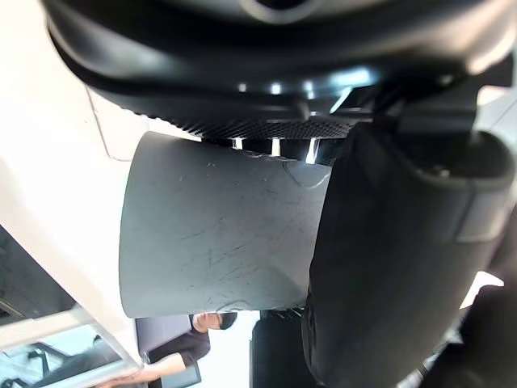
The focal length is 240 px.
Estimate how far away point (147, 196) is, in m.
0.08
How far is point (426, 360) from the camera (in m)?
0.06
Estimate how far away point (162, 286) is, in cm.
8.1
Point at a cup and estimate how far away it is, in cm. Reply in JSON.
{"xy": [211, 229], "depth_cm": 8.1}
